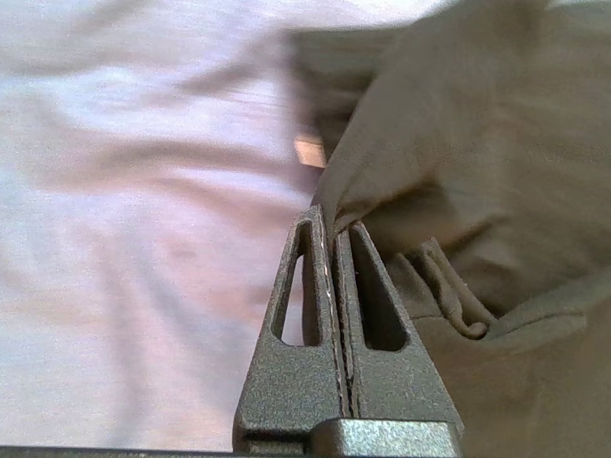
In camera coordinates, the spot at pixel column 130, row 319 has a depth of 21.1 centimeters.
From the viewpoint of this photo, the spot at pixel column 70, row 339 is 20.4 centimeters away.
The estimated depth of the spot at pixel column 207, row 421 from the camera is 21.2 centimeters.
